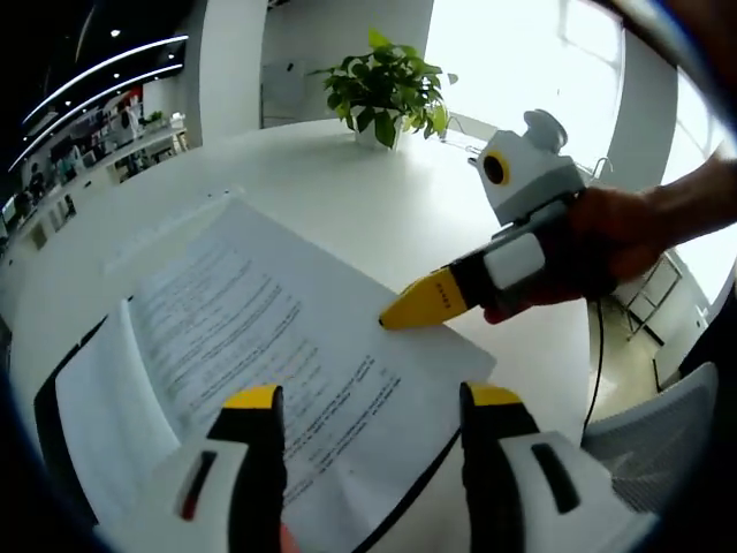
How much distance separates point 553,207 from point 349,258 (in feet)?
0.659

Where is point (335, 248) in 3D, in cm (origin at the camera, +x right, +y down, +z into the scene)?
(-4.0, -3.2, 27.1)

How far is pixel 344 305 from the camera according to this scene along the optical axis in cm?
19.8

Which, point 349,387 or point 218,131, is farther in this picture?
point 218,131

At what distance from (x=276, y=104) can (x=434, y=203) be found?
3.263m

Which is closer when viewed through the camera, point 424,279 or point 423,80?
point 424,279

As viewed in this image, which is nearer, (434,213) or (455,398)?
(455,398)

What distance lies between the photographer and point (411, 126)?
652mm

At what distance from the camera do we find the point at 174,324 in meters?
0.157

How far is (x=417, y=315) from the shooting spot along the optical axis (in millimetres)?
134

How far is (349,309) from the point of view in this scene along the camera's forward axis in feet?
0.643

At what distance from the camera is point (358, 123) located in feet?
1.774

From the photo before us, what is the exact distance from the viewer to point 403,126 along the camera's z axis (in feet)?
2.128

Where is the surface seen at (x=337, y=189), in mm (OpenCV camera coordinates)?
(-57, -147, 389)

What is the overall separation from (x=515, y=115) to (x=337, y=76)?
6.041ft

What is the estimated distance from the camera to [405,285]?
0.242 m

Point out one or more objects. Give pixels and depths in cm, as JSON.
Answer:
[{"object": "potted plant", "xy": [387, 85], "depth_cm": 47.0}]

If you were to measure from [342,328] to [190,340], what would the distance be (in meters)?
0.128
